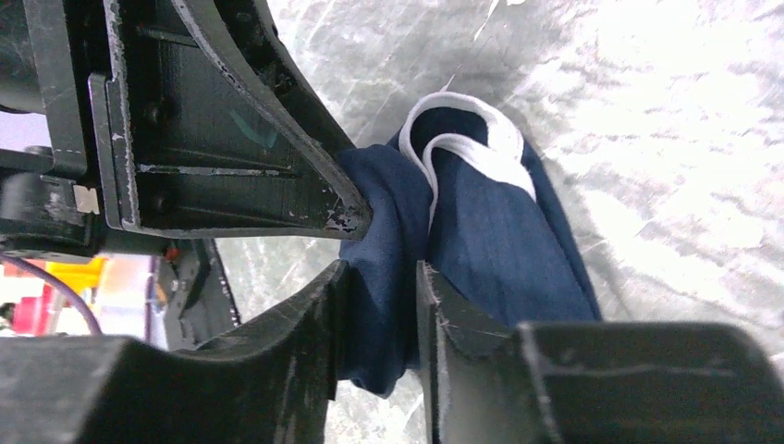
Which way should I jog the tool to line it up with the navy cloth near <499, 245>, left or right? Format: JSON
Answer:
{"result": "right"}
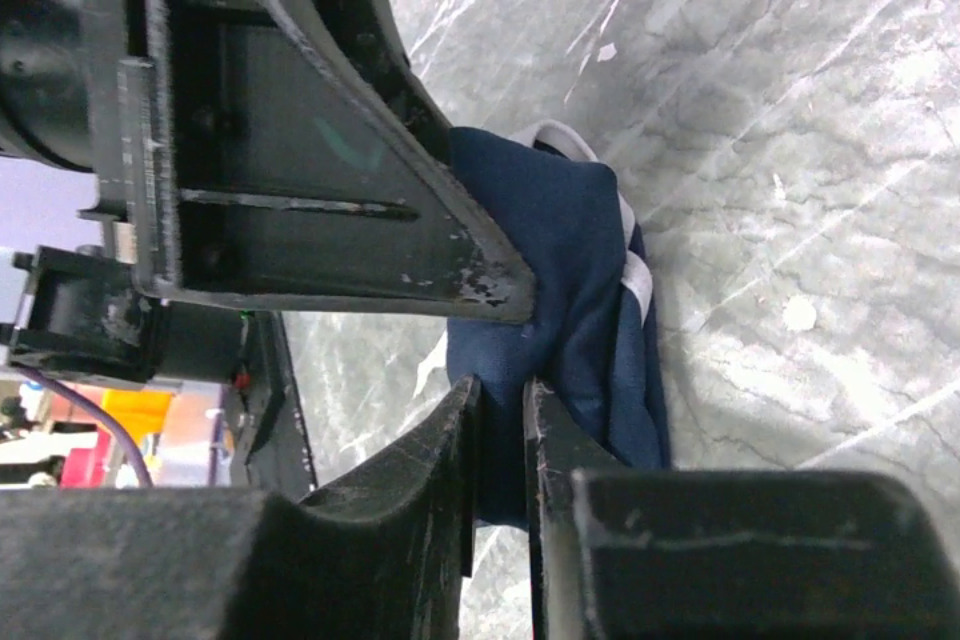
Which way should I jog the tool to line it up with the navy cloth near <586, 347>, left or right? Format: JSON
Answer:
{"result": "right"}
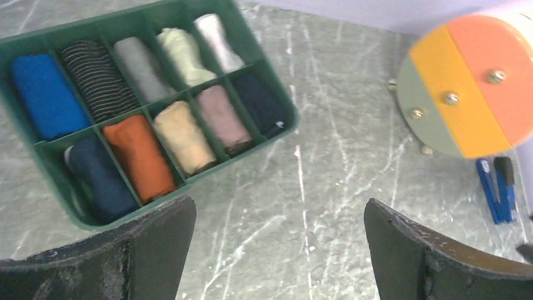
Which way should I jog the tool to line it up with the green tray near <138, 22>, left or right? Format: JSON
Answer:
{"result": "left"}
